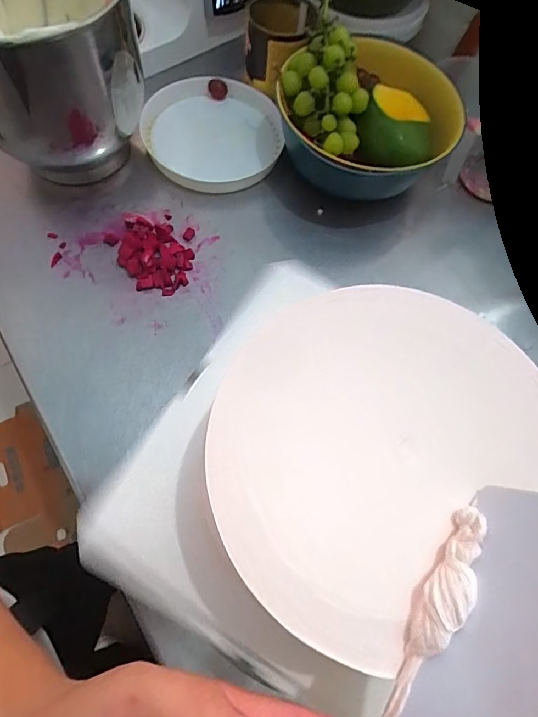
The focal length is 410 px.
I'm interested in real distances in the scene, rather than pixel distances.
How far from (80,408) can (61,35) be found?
1.179 feet

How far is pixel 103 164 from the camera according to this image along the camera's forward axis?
1.769 feet

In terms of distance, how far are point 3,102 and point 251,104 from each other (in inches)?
13.68

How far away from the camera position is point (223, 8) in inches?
25.10

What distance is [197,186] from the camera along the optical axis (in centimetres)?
57.4

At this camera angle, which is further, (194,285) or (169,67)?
(169,67)

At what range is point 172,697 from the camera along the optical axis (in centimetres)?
15.2

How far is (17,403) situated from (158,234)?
949mm

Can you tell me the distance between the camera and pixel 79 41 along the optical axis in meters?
0.396

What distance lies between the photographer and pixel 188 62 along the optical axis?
67.1cm

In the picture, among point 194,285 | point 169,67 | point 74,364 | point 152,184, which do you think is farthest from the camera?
point 169,67

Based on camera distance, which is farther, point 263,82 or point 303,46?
point 263,82

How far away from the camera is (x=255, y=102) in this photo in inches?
24.58

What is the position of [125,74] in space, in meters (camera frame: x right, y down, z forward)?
(-0.213, -0.421, 0.609)

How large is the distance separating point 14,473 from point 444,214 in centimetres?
123.9

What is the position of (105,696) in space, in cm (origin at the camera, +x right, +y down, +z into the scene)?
(-6.1, 12.6, 15.4)

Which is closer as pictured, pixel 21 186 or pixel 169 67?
pixel 21 186

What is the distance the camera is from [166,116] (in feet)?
2.037

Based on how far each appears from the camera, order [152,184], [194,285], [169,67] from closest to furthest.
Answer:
[194,285]
[152,184]
[169,67]

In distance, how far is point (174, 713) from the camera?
0.149 meters

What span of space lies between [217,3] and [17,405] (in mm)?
1115

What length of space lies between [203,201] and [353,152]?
0.697 feet

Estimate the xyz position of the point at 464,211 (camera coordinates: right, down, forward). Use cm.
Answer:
(31.4, -23.7, 65.9)
